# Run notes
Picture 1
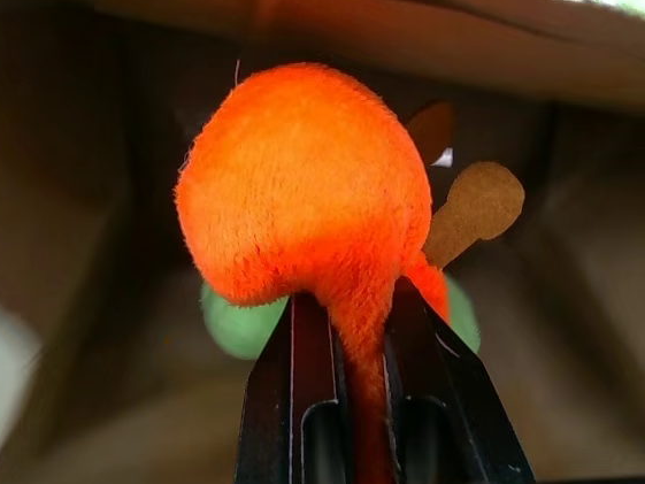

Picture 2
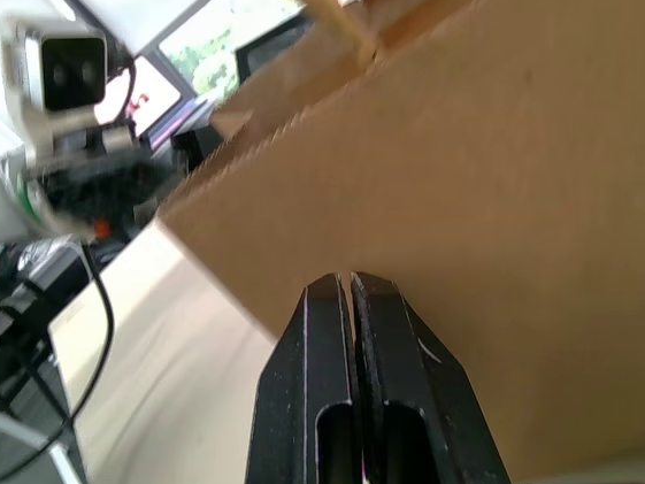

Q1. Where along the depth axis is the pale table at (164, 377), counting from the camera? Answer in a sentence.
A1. It's roughly 325 mm from the lens.

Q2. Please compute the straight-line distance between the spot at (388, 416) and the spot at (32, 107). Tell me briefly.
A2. Roughly 252 mm in a straight line.

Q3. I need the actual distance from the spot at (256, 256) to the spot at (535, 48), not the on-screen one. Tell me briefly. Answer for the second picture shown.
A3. Roughly 66 mm.

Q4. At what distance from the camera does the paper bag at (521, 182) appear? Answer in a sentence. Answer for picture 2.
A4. The paper bag at (521, 182) sits about 81 mm away.

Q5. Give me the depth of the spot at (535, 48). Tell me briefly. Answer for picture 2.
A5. Maybe 70 mm.

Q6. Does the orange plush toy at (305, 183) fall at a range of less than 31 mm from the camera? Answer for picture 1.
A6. No.

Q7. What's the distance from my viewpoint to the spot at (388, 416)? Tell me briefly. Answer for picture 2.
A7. 62 mm, roughly.

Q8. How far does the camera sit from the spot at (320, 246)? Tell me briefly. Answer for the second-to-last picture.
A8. Close to 74 mm.

